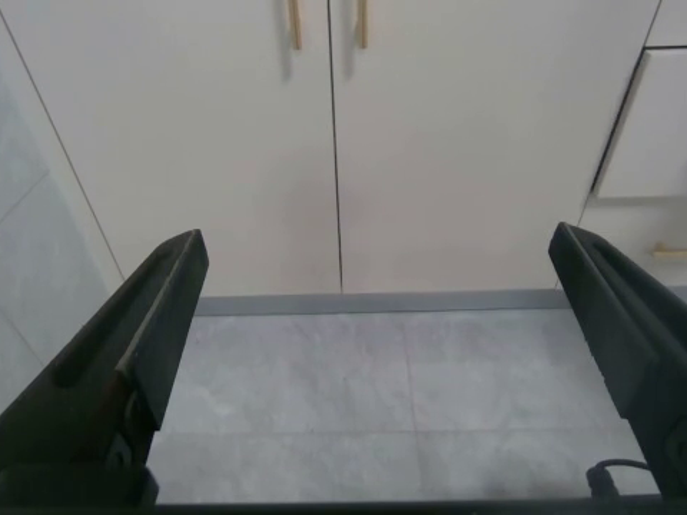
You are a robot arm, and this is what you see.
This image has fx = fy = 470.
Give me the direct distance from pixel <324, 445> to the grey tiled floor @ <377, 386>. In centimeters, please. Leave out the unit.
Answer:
14.6
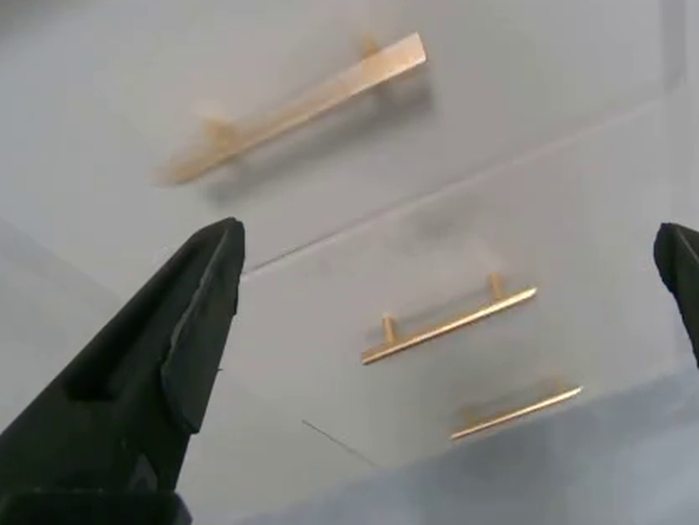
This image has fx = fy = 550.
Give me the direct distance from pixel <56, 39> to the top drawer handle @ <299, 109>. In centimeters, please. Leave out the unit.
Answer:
11.7
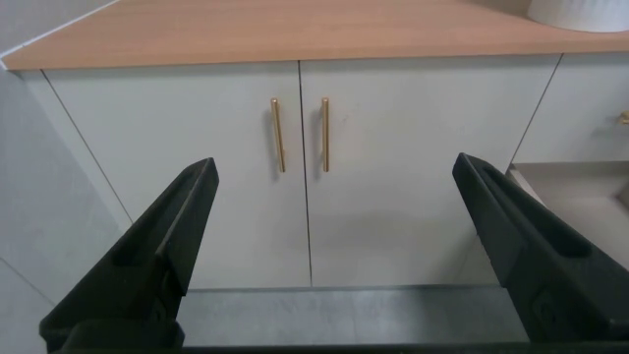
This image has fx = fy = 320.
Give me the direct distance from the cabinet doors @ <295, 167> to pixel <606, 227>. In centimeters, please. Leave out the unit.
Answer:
72.7
